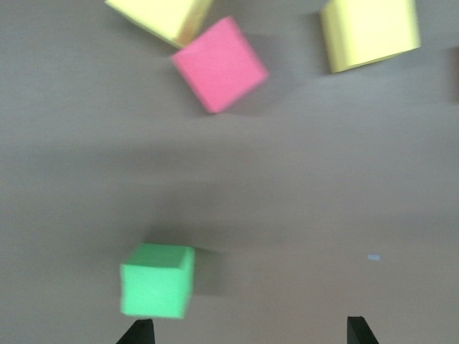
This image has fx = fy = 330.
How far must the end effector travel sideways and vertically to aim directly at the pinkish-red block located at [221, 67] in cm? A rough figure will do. Left: 3 cm, then up: 16 cm
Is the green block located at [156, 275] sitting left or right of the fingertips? Left
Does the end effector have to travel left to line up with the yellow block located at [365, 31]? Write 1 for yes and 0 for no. 0
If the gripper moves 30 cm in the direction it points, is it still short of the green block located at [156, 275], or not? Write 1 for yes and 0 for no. 0
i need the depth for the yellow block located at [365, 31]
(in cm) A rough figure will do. Around 28 cm
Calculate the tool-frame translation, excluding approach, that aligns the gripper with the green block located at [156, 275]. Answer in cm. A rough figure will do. Left: 11 cm, then down: 3 cm
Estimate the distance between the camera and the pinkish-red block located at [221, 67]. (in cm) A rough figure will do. Around 29 cm
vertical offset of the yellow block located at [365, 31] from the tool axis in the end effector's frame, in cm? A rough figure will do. Up: 19 cm
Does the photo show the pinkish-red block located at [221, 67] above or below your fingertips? Above
